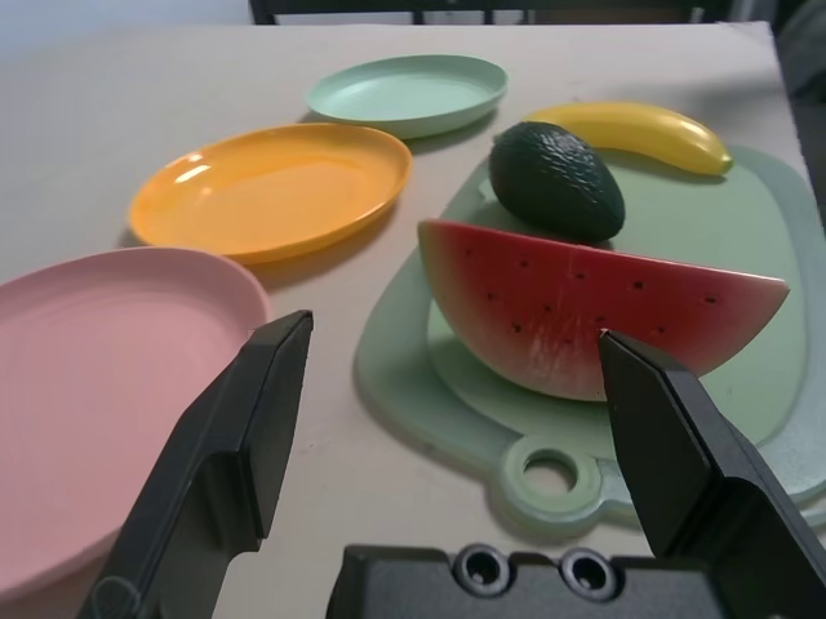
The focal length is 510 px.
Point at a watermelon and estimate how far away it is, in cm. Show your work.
Pixel: (594, 303)
Edges: (434, 296), (739, 350)
Size in the image = sqrt((739 - 434)^2 + (350 - 296)^2) = 310 px
Actual size ≈ 11.2 cm
Distance = focal length * actual size / size in the image = 510 * 11.2 / 310 = 18.4 cm
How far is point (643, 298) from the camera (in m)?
0.179
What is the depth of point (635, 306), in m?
0.181
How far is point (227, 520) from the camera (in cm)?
8.3
